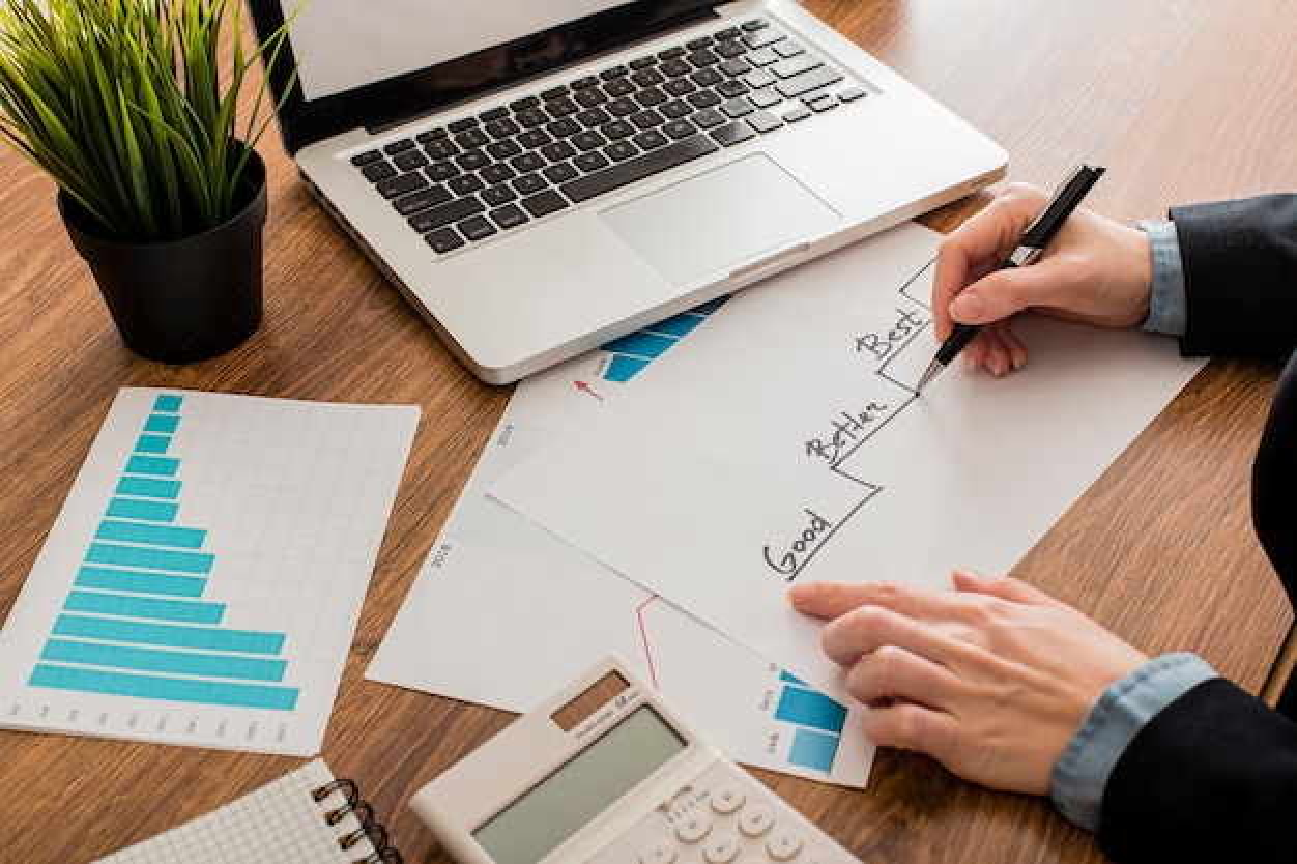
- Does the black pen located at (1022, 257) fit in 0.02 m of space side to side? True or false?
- true
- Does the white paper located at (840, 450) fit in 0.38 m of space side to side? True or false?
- true
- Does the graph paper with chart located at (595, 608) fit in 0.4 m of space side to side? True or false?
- true
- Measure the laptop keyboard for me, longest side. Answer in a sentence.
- Based on the photo, the length of the laptop keyboard is estimated at 0.244 m.
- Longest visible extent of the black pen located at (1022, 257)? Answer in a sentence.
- The length of the black pen located at (1022, 257) is about 0.141 m.
